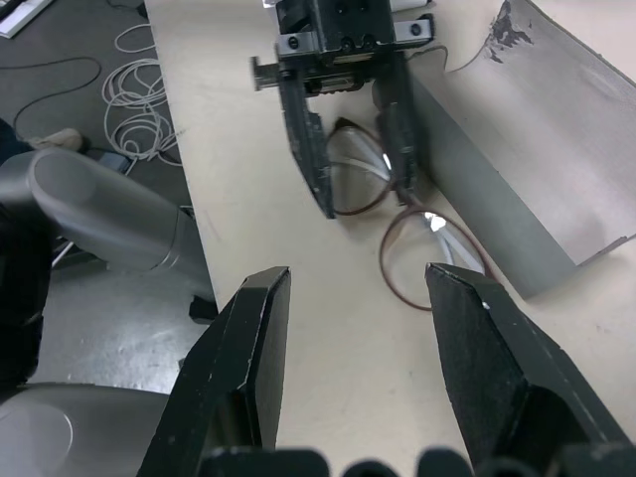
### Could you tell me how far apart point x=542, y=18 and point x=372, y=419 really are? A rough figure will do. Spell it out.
twenty-one centimetres

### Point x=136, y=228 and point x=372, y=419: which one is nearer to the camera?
point x=372, y=419

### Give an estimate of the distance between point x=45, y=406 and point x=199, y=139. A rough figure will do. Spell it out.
twenty-two centimetres

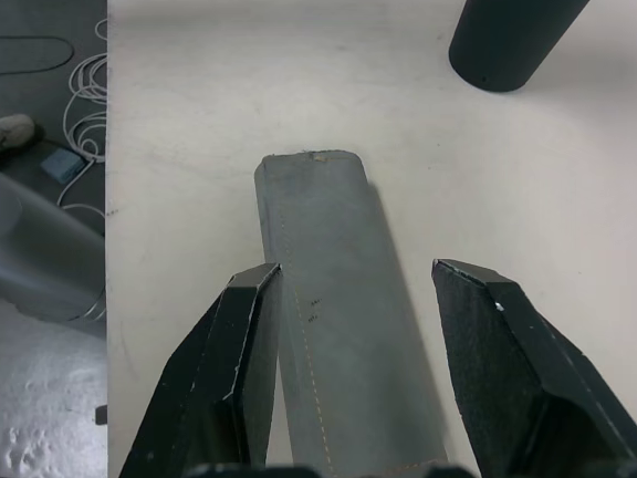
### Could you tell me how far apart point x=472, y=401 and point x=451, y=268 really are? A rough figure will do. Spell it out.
two centimetres

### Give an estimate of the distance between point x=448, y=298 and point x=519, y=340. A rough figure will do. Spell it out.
two centimetres

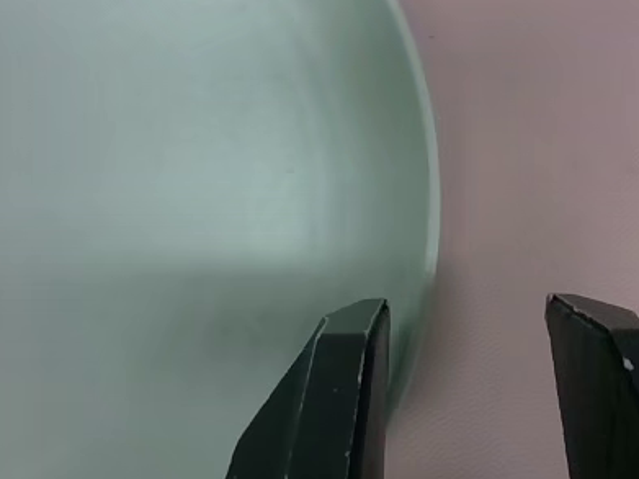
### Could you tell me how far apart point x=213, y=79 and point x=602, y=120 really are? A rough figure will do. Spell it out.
nine centimetres

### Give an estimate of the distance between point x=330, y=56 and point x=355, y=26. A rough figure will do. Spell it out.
one centimetre

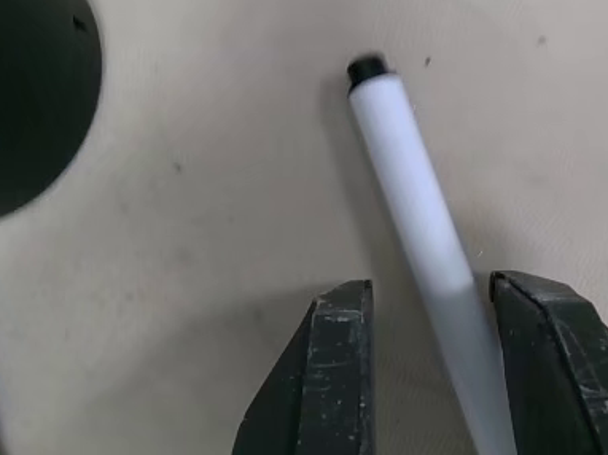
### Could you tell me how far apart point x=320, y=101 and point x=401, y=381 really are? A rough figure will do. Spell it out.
six centimetres

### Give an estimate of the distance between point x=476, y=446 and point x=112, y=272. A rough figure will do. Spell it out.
eight centimetres

